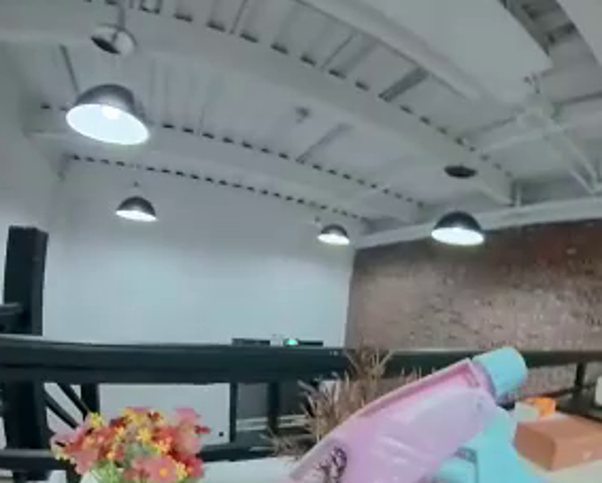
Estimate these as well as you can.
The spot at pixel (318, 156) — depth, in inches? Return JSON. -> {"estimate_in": 225.2}
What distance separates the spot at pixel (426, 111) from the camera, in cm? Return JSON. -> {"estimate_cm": 393.4}
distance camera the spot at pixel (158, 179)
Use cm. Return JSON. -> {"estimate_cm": 685.7}
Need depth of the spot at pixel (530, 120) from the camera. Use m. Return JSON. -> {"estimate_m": 3.133}
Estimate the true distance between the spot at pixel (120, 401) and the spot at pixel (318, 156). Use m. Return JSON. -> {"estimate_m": 5.726}
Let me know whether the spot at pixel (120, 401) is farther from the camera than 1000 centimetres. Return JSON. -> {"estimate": false}
